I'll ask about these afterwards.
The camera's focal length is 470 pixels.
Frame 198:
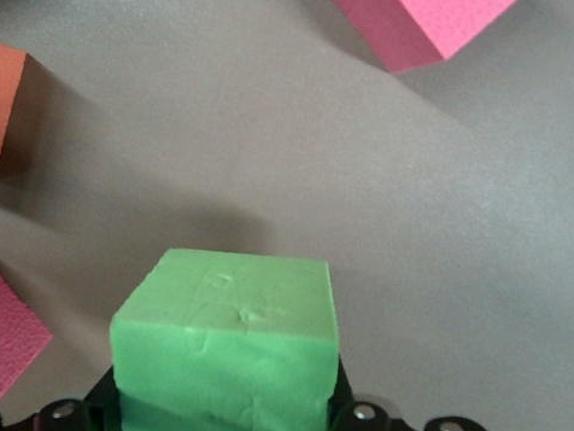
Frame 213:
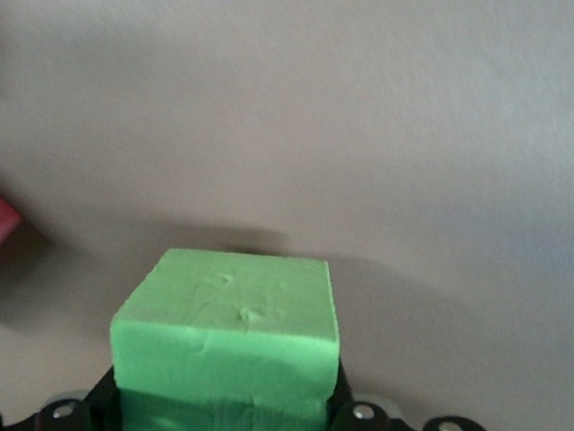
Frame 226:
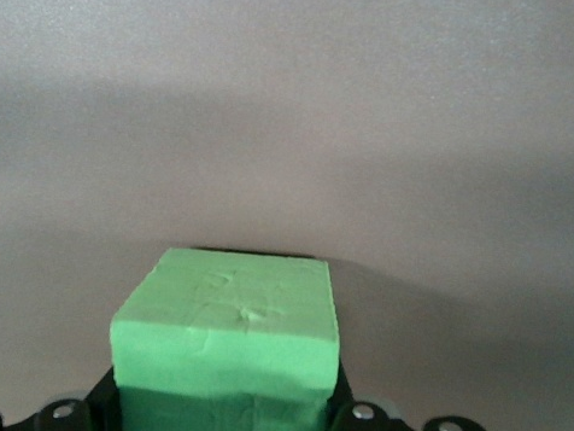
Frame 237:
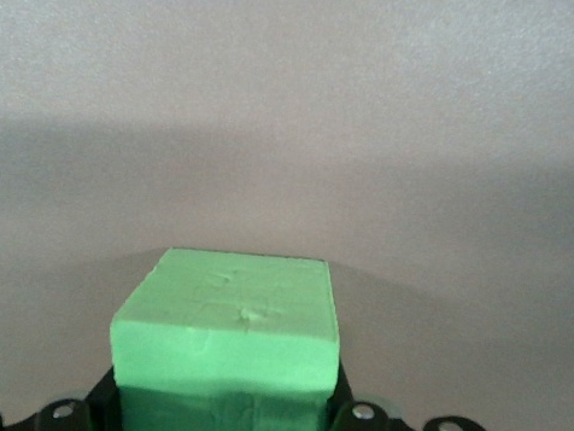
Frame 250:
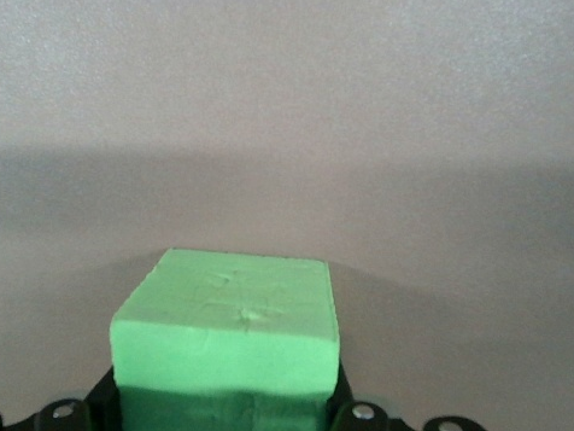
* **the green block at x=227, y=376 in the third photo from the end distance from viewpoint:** 0.119 m
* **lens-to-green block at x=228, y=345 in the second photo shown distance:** 0.118 m
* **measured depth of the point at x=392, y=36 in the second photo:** 0.186 m
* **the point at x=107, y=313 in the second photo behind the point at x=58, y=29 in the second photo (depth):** 0.035 m
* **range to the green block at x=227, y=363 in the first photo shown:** 0.119 m
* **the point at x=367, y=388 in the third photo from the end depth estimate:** 0.198 m
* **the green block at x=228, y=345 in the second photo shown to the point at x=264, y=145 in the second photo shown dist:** 0.102 m
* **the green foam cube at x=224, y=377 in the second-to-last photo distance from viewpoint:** 0.119 m
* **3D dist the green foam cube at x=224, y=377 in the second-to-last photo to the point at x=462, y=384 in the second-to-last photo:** 0.110 m
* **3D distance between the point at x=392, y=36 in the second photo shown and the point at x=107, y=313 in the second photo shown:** 0.177 m
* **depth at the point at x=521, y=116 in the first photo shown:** 0.211 m
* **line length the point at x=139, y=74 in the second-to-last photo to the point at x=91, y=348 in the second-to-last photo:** 0.110 m
